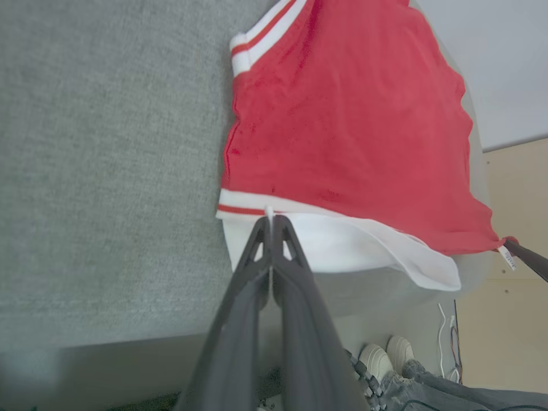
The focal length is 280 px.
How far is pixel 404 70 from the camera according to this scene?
12.18 inches

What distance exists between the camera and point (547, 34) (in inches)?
27.72

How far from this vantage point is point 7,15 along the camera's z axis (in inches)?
4.30

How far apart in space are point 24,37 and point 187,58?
3.07 inches

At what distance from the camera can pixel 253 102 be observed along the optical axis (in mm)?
182

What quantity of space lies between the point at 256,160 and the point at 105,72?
93mm

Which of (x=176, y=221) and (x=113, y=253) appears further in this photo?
(x=176, y=221)

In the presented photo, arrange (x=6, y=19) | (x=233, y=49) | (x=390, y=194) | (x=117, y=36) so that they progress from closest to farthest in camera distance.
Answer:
1. (x=6, y=19)
2. (x=117, y=36)
3. (x=233, y=49)
4. (x=390, y=194)

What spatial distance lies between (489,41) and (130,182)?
970 millimetres

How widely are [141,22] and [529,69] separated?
1.08 meters

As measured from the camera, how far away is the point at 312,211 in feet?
0.66

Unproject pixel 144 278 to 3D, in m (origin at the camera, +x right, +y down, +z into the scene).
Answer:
(-0.068, 0.038, 0.139)

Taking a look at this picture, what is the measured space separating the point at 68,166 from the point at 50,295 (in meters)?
0.06

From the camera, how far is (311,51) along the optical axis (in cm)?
21.9

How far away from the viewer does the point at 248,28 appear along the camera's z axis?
201 millimetres

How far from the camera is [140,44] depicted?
0.480 feet

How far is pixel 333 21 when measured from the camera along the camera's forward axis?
0.775 ft

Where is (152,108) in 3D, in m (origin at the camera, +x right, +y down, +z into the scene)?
(-0.066, -0.053, 0.147)

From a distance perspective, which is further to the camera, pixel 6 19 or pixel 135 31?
pixel 135 31

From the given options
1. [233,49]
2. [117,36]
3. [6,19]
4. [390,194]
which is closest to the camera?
[6,19]

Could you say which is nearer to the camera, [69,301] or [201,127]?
[69,301]

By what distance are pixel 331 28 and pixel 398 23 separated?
13.6 centimetres

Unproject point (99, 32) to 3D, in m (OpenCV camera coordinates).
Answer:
(-0.087, -0.086, 0.133)
